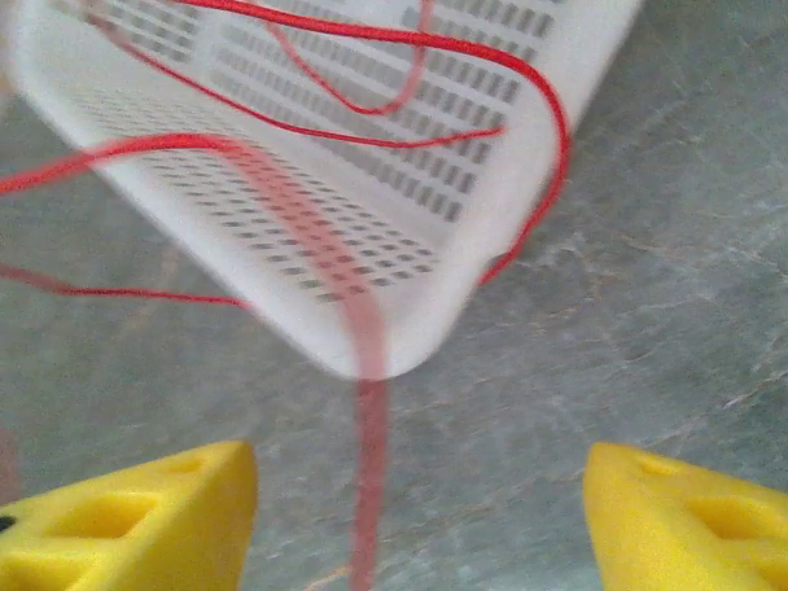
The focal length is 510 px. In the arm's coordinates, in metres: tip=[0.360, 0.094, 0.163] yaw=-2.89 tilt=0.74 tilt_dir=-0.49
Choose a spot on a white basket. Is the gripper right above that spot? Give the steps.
White basket: at (428, 215)
Spot straight below the gripper: (615, 362)
Offset right in the image ≈ -0.092 m
Offset up in the image ≈ 0.070 m
Image right, in the arm's axes = (cos(yaw), sin(yaw)) = (cos(-2.89), sin(-2.89)) = (-0.969, -0.249)
Image up, in the arm's axes = (-sin(yaw), cos(yaw)) = (0.249, -0.969)
Move = offset right × image right + offset up × image up = -0.092 × (-0.969, -0.249) + 0.070 × (0.249, -0.969) = (0.107, -0.045) m
New position = tip + move = (0.360, 0.094) + (0.107, -0.045) = (0.467, 0.049) m
Distance to move = √(0.107² + (-0.045)²) = 0.116 m
Lined up (within 0.02 m)? 0.116 ≥ 0.02, so no
